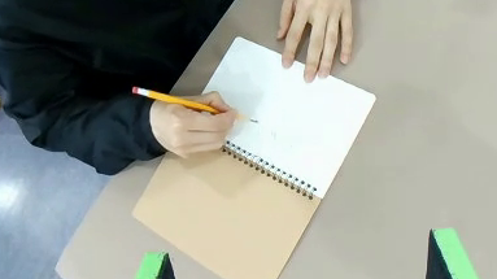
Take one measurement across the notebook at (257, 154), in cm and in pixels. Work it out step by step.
True span ≈ 26.5 cm
Endpoints: (196, 260), (303, 76)
Span in the image = √((303 - 196)² + (260 - 76)²) = 213 px
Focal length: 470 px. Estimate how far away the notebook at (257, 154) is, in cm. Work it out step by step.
Depth = focal length × true span / span in the image = 470 × 26.5 / 213 = 58.5 cm
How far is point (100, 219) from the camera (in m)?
0.606
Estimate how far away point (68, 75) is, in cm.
59.2
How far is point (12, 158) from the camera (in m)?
1.778
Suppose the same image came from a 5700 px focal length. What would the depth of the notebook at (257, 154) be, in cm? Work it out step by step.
Depth = focal length × true span / span in the image = 5700 × 26.5 / 213 = 709.2 cm
